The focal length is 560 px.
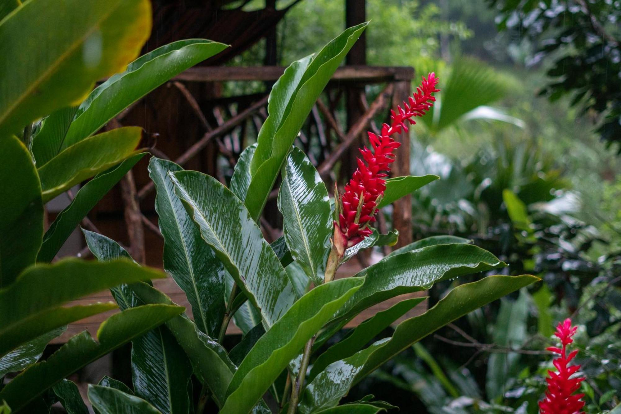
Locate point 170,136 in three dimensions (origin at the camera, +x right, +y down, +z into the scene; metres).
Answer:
(-0.87, -0.44, 3.52)

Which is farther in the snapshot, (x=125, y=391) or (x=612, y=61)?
(x=612, y=61)

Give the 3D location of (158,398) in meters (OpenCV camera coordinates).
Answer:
(-0.28, 0.35, 1.02)

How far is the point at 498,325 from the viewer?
157 inches

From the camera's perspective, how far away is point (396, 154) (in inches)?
92.3

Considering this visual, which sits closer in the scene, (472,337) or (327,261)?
(327,261)

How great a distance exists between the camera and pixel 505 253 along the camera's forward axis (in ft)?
9.74

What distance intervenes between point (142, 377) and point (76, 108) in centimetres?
50

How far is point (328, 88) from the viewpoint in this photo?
2.71m

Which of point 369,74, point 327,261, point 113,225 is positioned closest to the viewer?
point 327,261

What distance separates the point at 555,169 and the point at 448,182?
1.86 metres

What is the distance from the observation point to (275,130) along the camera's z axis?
104 centimetres

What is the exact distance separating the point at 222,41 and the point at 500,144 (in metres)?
3.21

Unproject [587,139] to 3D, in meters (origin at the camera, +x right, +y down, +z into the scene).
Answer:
(7.79, -1.89, 15.80)

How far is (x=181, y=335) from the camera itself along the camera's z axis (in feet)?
3.00

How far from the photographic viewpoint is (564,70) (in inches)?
110

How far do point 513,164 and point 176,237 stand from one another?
390 centimetres

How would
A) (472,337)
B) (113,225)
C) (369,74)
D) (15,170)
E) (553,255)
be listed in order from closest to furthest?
(15,170), (369,74), (553,255), (113,225), (472,337)

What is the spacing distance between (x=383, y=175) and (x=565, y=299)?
6.88 ft

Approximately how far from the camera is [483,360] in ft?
14.0

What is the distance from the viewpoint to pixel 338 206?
91 cm

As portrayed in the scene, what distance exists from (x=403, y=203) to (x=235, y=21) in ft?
3.59

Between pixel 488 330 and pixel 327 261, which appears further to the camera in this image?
pixel 488 330
